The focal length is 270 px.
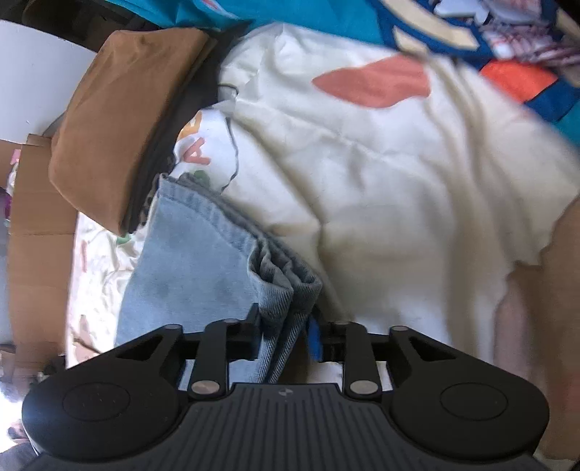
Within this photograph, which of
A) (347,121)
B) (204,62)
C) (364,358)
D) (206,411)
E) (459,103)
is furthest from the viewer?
(204,62)

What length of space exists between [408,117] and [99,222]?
375 millimetres

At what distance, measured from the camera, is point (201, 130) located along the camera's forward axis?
0.231 metres

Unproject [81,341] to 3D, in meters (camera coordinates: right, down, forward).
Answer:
(-0.522, 0.234, 0.493)

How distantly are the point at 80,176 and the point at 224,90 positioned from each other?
0.752 ft

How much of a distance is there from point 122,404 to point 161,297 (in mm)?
223

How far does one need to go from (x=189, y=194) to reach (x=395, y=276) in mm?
169

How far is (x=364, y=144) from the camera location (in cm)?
17.2

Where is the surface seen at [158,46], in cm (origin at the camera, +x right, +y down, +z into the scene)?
(-15.4, -24.0, 22.2)

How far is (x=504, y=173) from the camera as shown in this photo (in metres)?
0.126

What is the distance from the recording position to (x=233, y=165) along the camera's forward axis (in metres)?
0.220

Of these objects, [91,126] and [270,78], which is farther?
[91,126]

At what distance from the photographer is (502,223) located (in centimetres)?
12.5

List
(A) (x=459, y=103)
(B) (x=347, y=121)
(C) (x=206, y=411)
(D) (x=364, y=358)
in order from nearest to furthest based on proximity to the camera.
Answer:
1. (C) (x=206, y=411)
2. (D) (x=364, y=358)
3. (A) (x=459, y=103)
4. (B) (x=347, y=121)

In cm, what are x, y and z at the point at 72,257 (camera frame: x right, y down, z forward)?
(-61.2, 2.4, 57.8)

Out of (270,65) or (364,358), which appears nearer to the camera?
(364,358)

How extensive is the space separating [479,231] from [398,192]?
0.058m

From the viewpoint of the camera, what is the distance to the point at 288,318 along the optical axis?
0.441 ft

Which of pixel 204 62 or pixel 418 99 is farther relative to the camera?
pixel 204 62

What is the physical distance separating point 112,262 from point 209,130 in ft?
0.964

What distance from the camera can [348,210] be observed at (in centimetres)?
17.5

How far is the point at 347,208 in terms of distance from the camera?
176 mm

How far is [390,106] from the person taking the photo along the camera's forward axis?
0.160 metres
